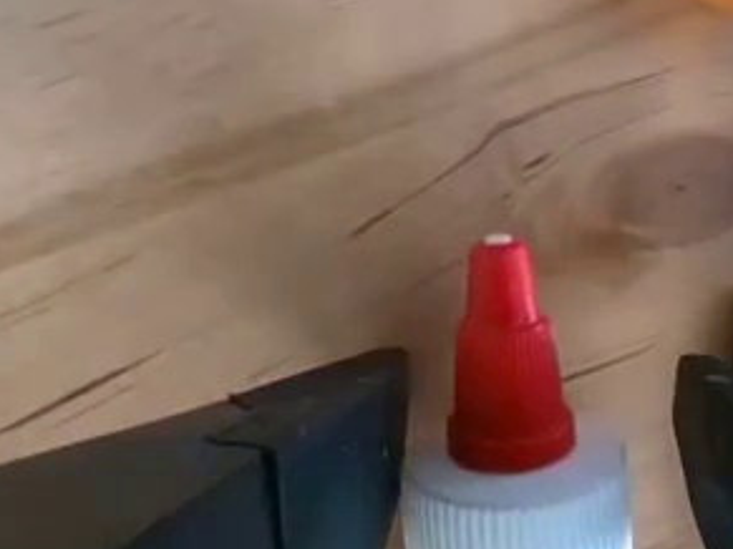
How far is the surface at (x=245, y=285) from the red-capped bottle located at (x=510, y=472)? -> About 36 mm, straight-line.
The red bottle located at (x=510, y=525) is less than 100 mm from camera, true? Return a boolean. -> true
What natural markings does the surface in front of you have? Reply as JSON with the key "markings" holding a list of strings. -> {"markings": ["wood grain", "dark streaks", "knot"]}
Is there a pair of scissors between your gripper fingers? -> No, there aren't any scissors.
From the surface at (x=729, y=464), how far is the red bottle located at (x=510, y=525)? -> Close to 24 mm.
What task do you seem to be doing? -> Grasping or placing a bottle
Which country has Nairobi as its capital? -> Kenya
